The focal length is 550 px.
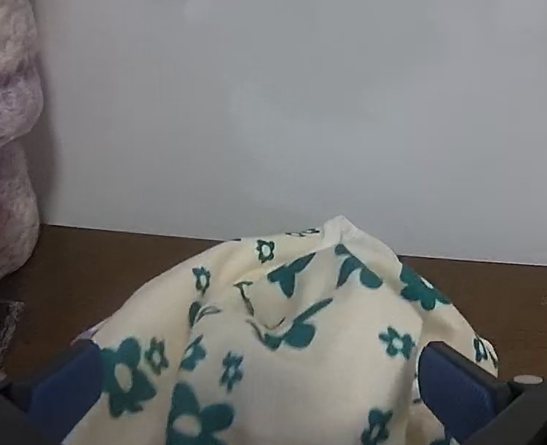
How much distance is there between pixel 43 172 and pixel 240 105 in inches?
6.30

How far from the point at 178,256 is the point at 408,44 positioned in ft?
0.686

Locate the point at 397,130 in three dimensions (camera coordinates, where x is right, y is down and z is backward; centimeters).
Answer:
(8.4, -6.2, -35.6)

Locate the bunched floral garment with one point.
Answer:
(270, 349)

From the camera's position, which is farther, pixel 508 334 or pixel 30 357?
pixel 508 334

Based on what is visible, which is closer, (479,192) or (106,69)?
(106,69)

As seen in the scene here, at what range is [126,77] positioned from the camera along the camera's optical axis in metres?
0.342

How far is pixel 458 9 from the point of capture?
31.0cm

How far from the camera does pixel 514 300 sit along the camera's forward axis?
0.354 meters

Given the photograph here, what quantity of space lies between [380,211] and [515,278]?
0.116 meters

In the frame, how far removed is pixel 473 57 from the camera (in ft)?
1.072

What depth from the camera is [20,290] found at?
0.318m

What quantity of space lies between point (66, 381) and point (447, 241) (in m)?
0.335

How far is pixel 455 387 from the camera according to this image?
4.96 inches

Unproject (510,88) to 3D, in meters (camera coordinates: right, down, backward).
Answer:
(0.161, -0.091, -0.336)

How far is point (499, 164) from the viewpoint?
1.203 feet

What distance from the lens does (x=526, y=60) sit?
12.79 inches

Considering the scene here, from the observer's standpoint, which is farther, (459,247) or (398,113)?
(459,247)
